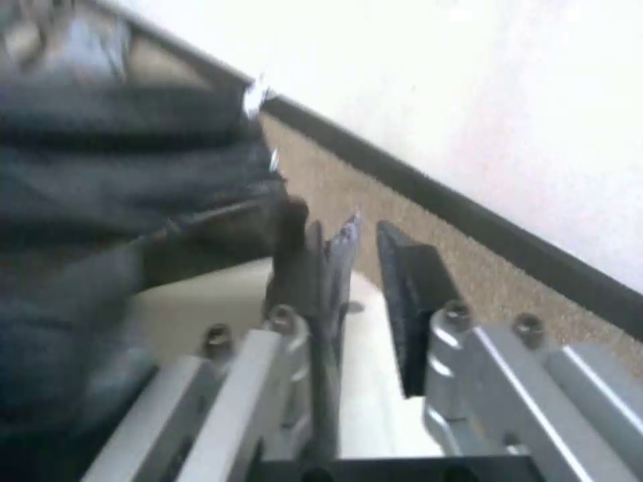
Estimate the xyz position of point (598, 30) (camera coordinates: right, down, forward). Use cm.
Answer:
(25.3, -14.4, 29.4)

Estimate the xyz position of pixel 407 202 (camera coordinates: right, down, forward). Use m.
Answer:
(0.157, -0.052, 0.590)

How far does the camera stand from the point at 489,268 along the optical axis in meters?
0.510

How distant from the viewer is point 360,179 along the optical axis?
63.1 centimetres

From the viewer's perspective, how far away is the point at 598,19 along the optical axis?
0.290m

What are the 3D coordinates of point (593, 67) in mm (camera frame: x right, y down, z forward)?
(264, -127, 312)

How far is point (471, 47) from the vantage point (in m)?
0.377

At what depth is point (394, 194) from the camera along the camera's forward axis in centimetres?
60.2

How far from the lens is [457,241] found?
54.2cm

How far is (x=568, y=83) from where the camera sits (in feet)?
1.091

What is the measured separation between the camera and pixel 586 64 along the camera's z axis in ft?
1.029

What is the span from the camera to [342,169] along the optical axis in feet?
2.133
